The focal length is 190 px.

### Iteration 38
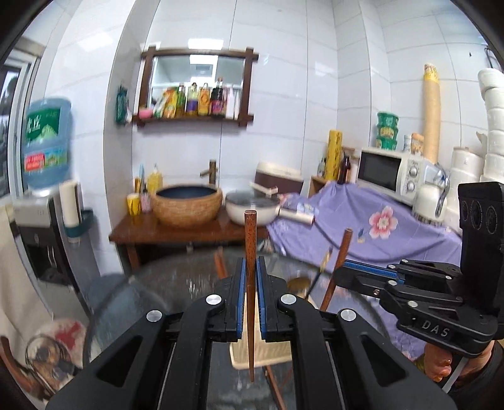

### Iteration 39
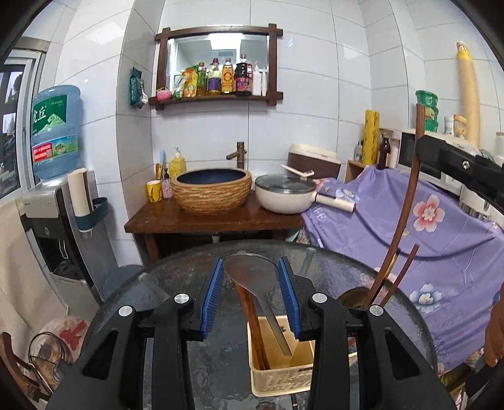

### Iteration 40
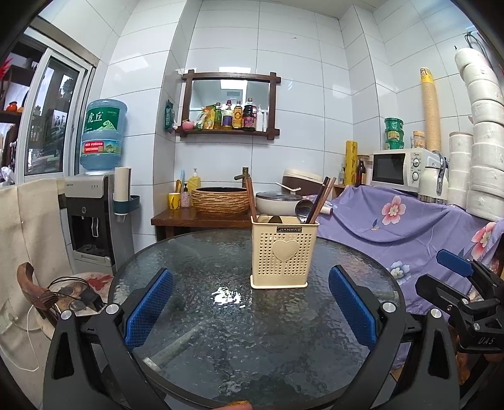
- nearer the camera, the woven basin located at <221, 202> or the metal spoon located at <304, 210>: The metal spoon.
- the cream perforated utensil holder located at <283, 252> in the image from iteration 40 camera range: 397 mm.
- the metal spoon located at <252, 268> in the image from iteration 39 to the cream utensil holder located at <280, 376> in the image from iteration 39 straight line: 140 mm.
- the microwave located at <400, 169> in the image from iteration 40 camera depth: 856 mm.
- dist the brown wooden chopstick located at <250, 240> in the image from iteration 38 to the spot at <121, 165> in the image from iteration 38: 1108 mm.
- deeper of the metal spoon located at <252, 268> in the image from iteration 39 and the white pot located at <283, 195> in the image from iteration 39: The white pot.
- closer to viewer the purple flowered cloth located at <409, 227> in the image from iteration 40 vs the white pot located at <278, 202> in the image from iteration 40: The purple flowered cloth.
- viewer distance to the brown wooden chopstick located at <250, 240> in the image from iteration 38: 119 mm.
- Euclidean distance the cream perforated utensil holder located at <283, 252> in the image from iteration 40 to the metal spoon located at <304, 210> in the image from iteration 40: 112 mm.
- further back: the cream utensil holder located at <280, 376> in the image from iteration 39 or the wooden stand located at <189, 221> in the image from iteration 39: The wooden stand.
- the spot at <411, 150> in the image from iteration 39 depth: 715 mm.
